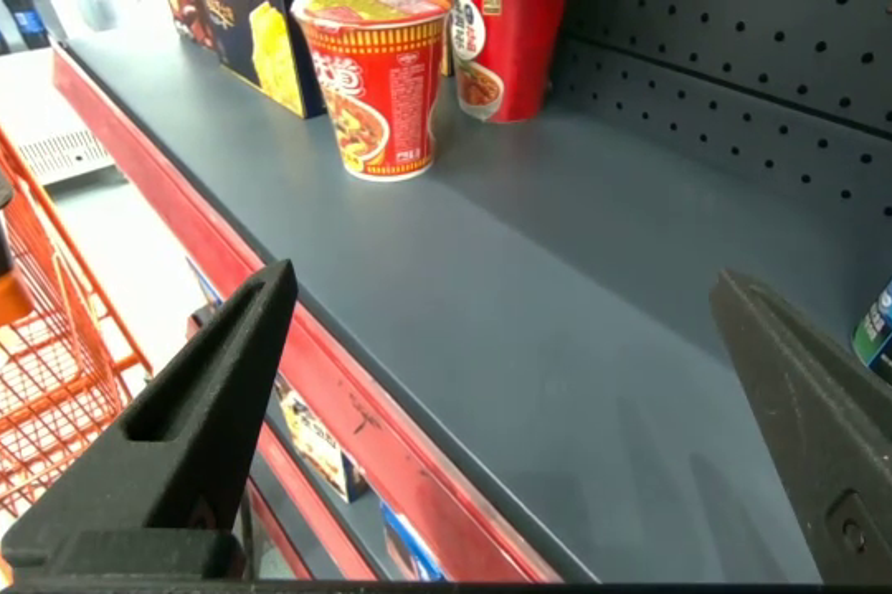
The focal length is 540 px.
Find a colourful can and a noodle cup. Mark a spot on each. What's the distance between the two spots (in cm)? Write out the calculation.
Colourful can: at (506, 30), depth ≈ 42.8 cm
Noodle cup: at (377, 38), depth ≈ 33.8 cm
Difference across the image ≈ 10.0 cm
Depth difference = 42.8 − 33.8 = 9.0 cm
Total distance = √(difference across the image² + depth difference²) = √(10.0² + 9.0²) = 13.5 cm
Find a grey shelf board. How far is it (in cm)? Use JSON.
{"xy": [509, 274], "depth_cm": 32.5}
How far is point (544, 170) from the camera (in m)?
0.41
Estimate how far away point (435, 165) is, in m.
0.41
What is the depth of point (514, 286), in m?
0.32
